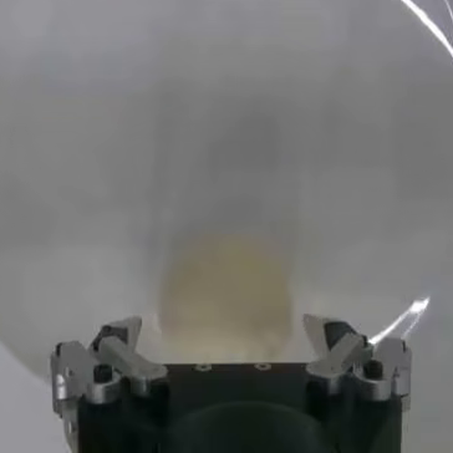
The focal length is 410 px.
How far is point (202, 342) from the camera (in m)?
0.251
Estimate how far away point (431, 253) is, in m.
0.272
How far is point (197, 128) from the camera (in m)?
0.235
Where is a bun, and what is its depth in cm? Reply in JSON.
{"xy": [227, 290], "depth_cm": 24.9}
